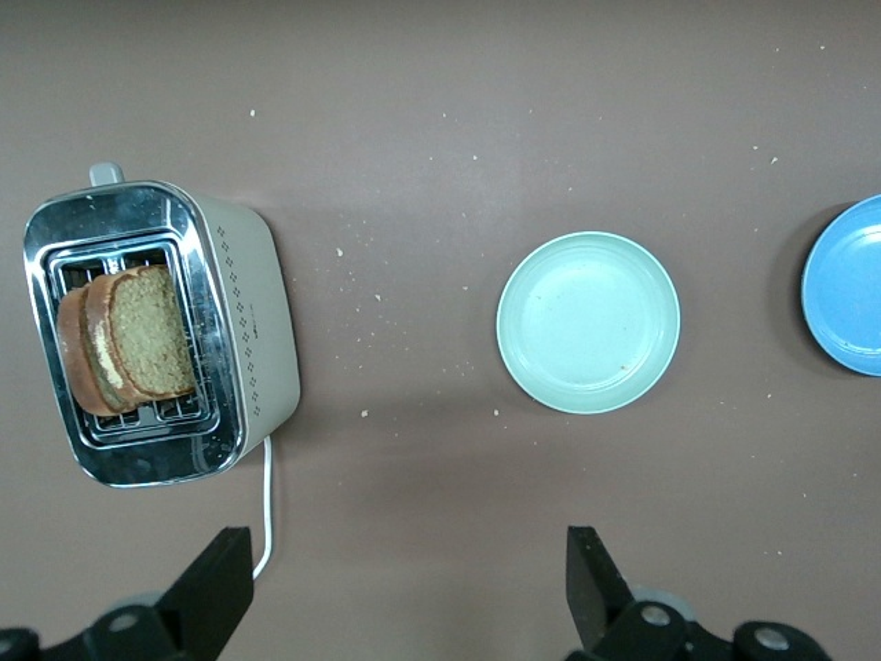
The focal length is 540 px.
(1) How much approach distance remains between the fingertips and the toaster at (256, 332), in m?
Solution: Approx. 0.328 m
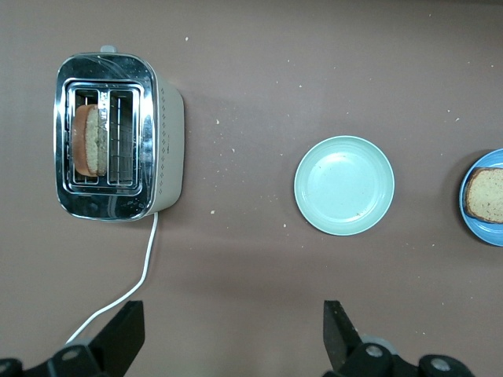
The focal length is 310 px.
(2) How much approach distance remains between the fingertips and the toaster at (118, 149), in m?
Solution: Approx. 0.318 m
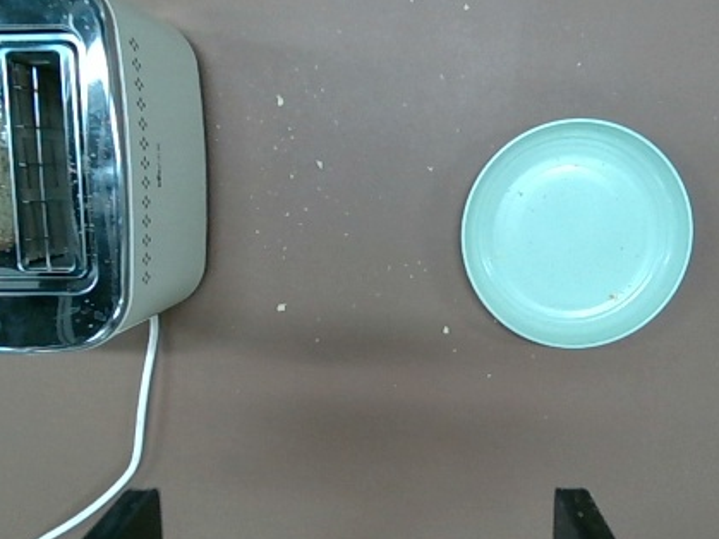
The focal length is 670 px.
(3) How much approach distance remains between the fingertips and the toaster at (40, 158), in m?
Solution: Approx. 0.293 m
